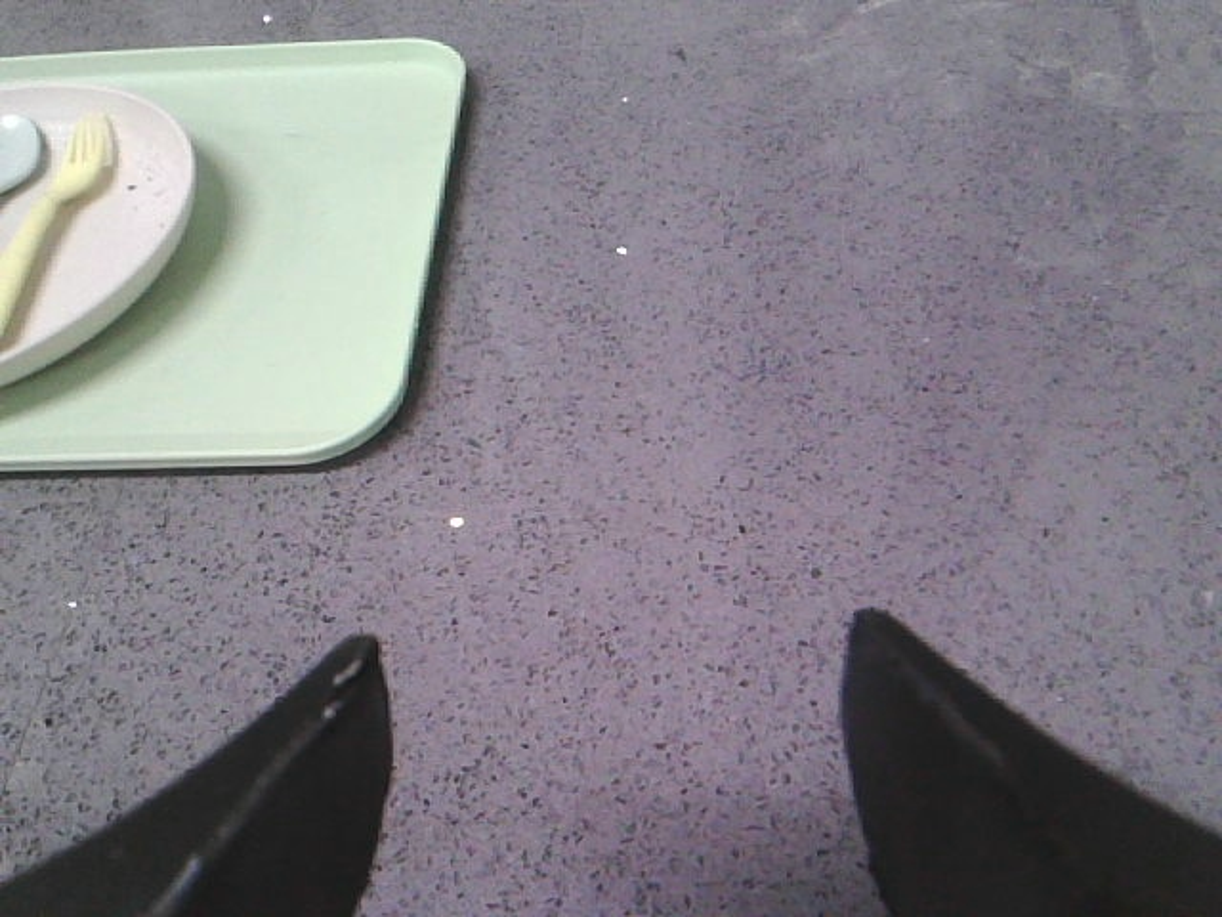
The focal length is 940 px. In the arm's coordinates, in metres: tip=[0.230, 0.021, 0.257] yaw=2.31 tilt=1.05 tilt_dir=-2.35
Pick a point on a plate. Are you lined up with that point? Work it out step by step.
Plate: at (111, 243)
Going straight down, the gripper lands: below the picture
Gap right in the picture ≈ -0.226 m
Gap up in the picture ≈ 0.273 m
Picture right, in the arm's axes = (cos(yaw), sin(yaw)) = (cos(2.31), sin(2.31)) = (-0.674, 0.739)
Picture up, in the arm's axes = (-sin(yaw), cos(yaw)) = (-0.739, -0.674)
Move = gap right × picture right + gap up × picture up = -0.226 × (-0.674, 0.739) + 0.273 × (-0.739, -0.674) = (-0.049, -0.351) m
Target = tip + move = (0.230, 0.021) + (-0.049, -0.351) = (0.181, -0.330) m
Distance to move = √((-0.049)² + (-0.351)²) = 0.354 m
Lined up (within 0.02 m)? 0.354 ≥ 0.02, so no
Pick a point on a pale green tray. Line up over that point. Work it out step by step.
Pale green tray: at (264, 352)
Going straight down, the gripper lands: below the picture
Gap right in the picture ≈ -0.150 m
Gap up in the picture ≈ 0.208 m
Picture right, in the arm's axes = (cos(yaw), sin(yaw)) = (cos(2.31), sin(2.31)) = (-0.674, 0.739)
Picture up, in the arm's axes = (-sin(yaw), cos(yaw)) = (-0.739, -0.674)
Move = gap right × picture right + gap up × picture up = -0.150 × (-0.674, 0.739) + 0.208 × (-0.739, -0.674) = (-0.053, -0.251) m
Target = tip + move = (0.230, 0.021) + (-0.053, -0.251) = (0.177, -0.230) m
Distance to move = √((-0.053)² + (-0.251)²) = 0.257 m
Lined up already (within 0.02 m)? 0.257 ≥ 0.02, so no
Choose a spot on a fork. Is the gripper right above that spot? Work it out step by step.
Fork: at (90, 148)
Going straight down, the gripper lands: below the picture
Gap right in the picture ≈ -0.256 m
Gap up in the picture ≈ 0.339 m
Picture right, in the arm's axes = (cos(yaw), sin(yaw)) = (cos(2.31), sin(2.31)) = (-0.674, 0.739)
Picture up, in the arm's axes = (-sin(yaw), cos(yaw)) = (-0.739, -0.674)
Move = gap right × picture right + gap up × picture up = -0.256 × (-0.674, 0.739) + 0.339 × (-0.739, -0.674) = (-0.078, -0.418) m
Target = tip + move = (0.230, 0.021) + (-0.078, -0.418) = (0.152, -0.397) m
Distance to move = √((-0.078)² + (-0.418)²) = 0.425 m
Lined up (within 0.02 m)? 0.425 ≥ 0.02, so no
